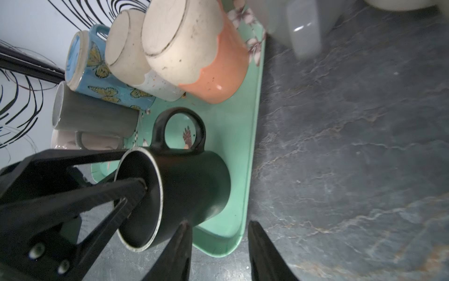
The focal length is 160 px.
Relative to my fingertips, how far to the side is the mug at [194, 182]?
Left: 2.4 centimetres.
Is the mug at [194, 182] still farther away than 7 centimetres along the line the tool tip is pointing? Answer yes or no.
No.
